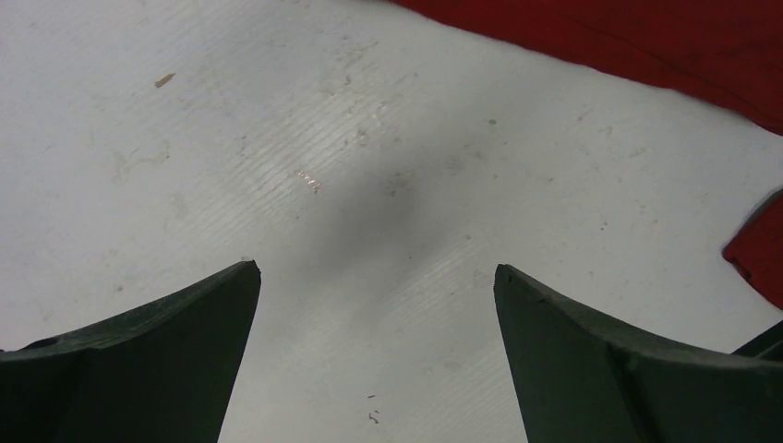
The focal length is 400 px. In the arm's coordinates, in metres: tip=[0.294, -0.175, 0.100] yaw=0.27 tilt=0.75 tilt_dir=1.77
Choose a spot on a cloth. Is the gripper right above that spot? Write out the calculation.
Cloth: pixel (697, 46)
Going straight down, the gripper lands at: (371, 236)
Gap right in the image ≈ 0.184 m
Gap up in the image ≈ 0.110 m
Image right, in the arm's axes = (cos(yaw), sin(yaw)) = (cos(0.27), sin(0.27)) = (0.964, 0.267)
Image up, in the arm's axes = (-sin(yaw), cos(yaw)) = (-0.267, 0.964)
Move = gap right × image right + gap up × image up = 0.184 × (0.964, 0.267) + 0.110 × (-0.267, 0.964) = (0.148, 0.155) m
Goal = tip + move = (0.294, -0.175) + (0.148, 0.155) = (0.442, -0.020) m
Length of the move = √(0.148² + 0.155²) = 0.214 m
Lined up (within 0.02 m)? 0.214 ≥ 0.02, so no
